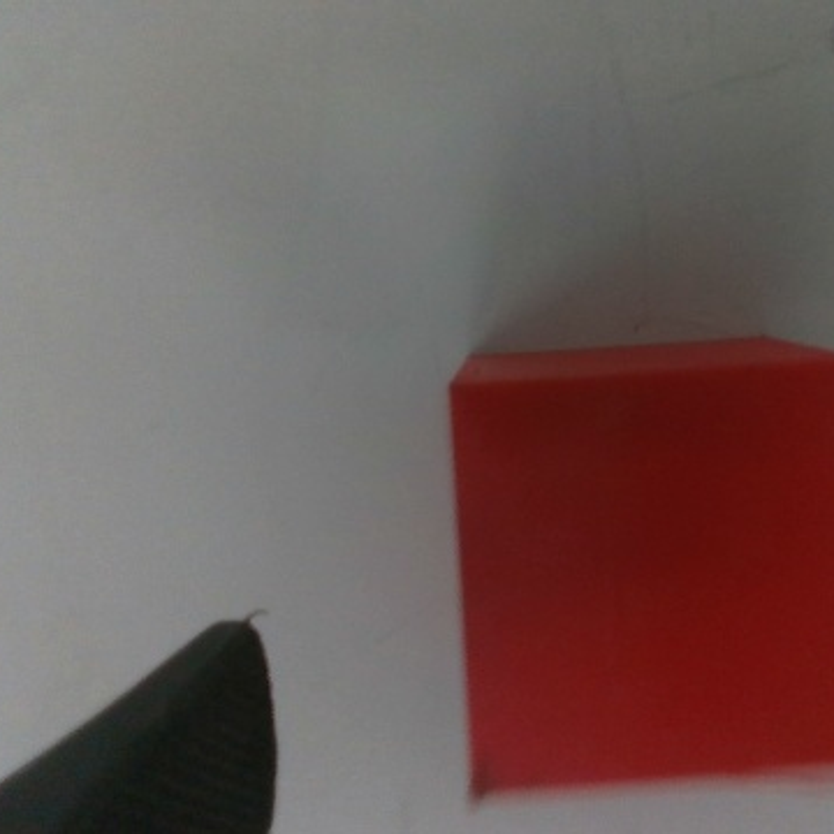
Prompt: What movement along the gripper's own three axes takes its tips to the red cube? No need to be exact.
Response: The end effector reaches the red cube with its fingertips after moving 1 centimetre to the right, 1 centimetre up and 1 centimetre forward.

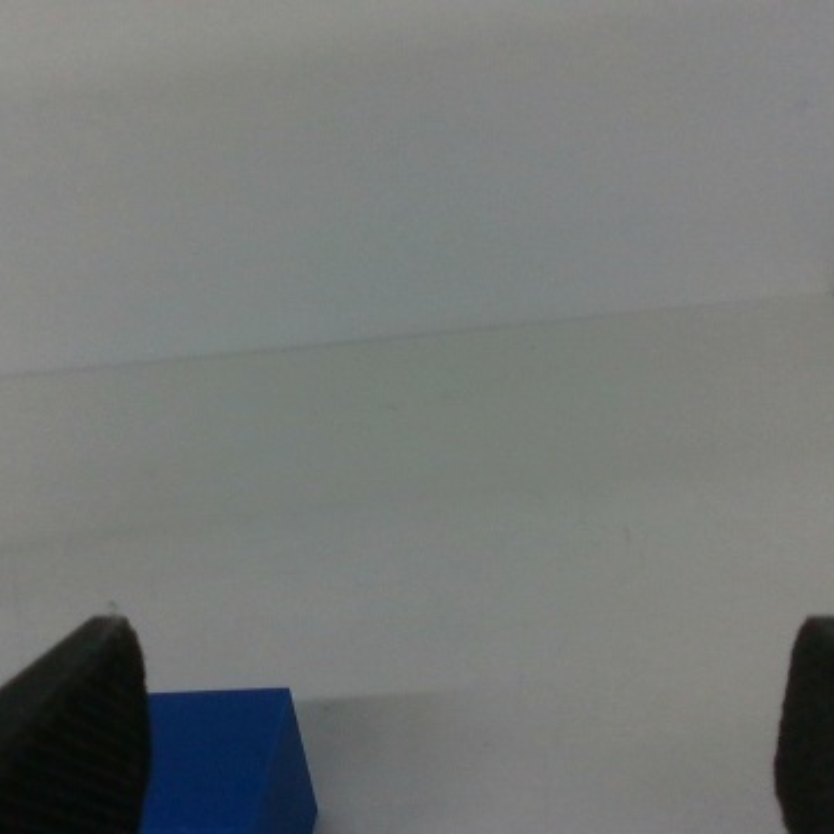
Prompt: What movement along the gripper's own three axes takes its tips to the blue cube at x=218, y=758? No need to be exact.
Response: The end effector reaches the blue cube at x=218, y=758 with its fingertips after moving 6 centimetres to the left, 11 centimetres down and 13 centimetres forward.

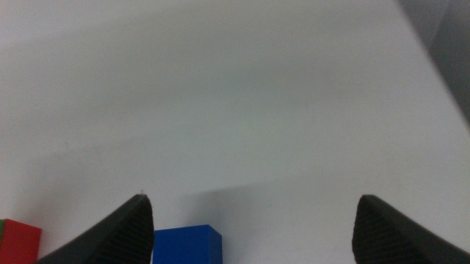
Prompt: What movement along the gripper's own three axes takes its tips to the blue cube at x=186, y=246? No need to be exact.
Response: The end effector reaches the blue cube at x=186, y=246 with its fingertips after moving 5 centimetres to the left, 12 centimetres down and 13 centimetres forward.

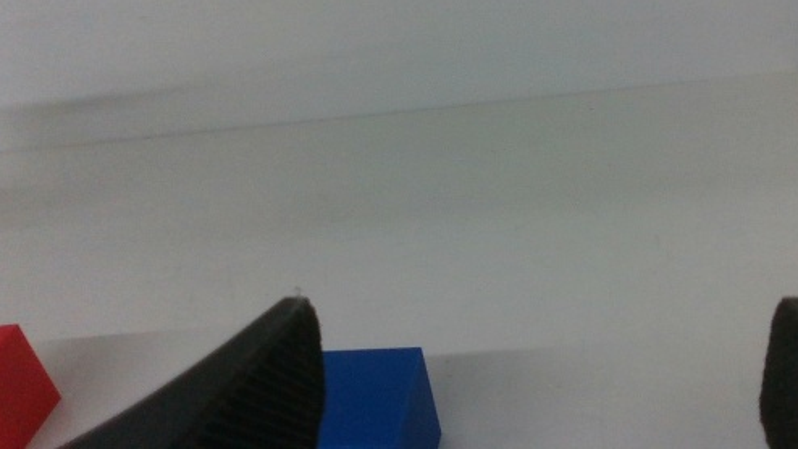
Prompt: What movement along the gripper's own three axes takes its tips to the red cube at x=16, y=385? No need to be exact.
Response: The end effector reaches the red cube at x=16, y=385 with its fingertips after moving 24 centimetres to the left, 15 centimetres down and 19 centimetres forward.

